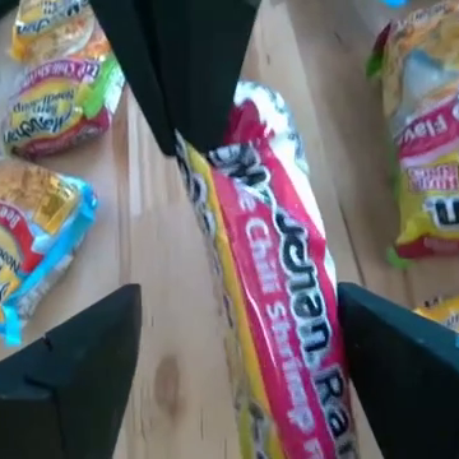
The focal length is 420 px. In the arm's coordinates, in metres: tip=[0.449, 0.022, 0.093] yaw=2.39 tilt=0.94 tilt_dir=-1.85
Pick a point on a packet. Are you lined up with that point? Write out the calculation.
Packet: at (281, 293)
Where the gripper would land if lowered vertically: (239, 302)
Gap right in the image ≈ 0.016 m
Gap up in the image ≈ -0.004 m
Image right, in the arm's axes = (cos(yaw), sin(yaw)) = (cos(2.39), sin(2.39)) = (-0.731, 0.683)
Image up, in the arm's axes = (-sin(yaw), cos(yaw)) = (-0.683, -0.731)
Move = gap right · image right + gap up · image up = 0.016 · (-0.731, 0.683) + (-0.004) · (-0.683, -0.731) = (-0.009, 0.014) m
New position = tip + move = (0.449, 0.022) + (-0.009, 0.014) = (0.440, 0.036) m
Length of the move = √((-0.009)² + 0.014²) = 0.017 m
Lined up (within 0.02 m)? 0.017 < 0.02, so yes
